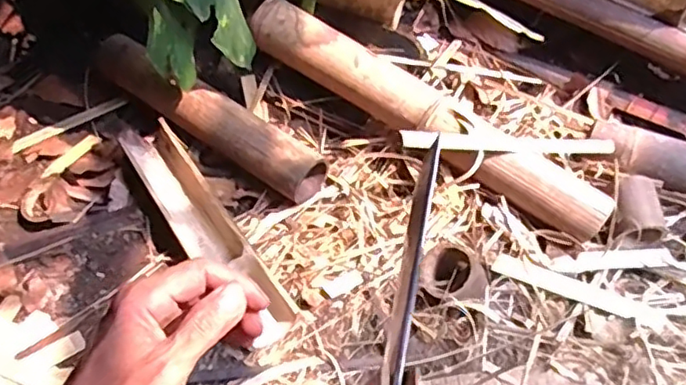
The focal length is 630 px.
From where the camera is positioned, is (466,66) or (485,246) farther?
(466,66)

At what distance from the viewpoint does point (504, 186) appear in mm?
843

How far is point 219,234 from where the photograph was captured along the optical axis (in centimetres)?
83.0

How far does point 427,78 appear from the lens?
1044 millimetres

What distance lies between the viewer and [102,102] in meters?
1.027

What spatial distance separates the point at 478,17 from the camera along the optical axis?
3.631 feet

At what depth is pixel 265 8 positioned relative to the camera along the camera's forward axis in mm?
897

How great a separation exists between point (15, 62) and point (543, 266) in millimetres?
975

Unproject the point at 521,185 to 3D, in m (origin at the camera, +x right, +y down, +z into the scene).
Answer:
(0.238, -0.010, 0.836)

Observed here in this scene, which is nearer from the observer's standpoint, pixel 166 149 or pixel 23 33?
pixel 166 149

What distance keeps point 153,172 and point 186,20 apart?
219 mm

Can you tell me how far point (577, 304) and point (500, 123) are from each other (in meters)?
0.337

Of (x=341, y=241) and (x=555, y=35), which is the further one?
(x=555, y=35)

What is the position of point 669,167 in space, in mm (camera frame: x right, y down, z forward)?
(459, -35, 879)

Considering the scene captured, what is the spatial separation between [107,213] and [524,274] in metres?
0.576

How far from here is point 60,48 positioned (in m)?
1.151

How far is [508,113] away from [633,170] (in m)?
0.216

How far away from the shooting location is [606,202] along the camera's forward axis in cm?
81.8

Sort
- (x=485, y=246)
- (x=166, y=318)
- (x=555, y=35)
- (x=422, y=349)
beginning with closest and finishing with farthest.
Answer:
(x=166, y=318), (x=422, y=349), (x=485, y=246), (x=555, y=35)

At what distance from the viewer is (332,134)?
0.953 meters

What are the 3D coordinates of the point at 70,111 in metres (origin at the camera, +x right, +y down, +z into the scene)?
(-0.445, -0.132, 1.021)

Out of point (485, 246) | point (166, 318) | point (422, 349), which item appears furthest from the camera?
point (485, 246)

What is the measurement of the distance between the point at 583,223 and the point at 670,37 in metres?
0.341
